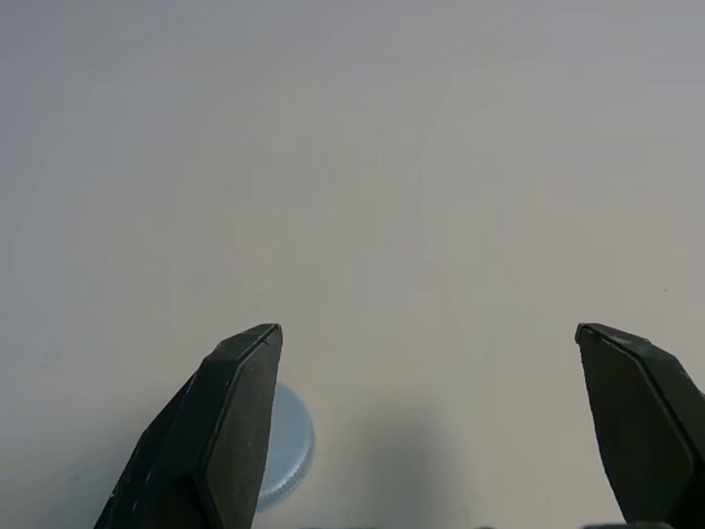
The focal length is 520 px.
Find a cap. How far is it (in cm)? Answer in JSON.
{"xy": [286, 444], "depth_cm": 17.5}
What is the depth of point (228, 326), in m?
0.215
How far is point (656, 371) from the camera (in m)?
0.095
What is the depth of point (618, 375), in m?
0.105
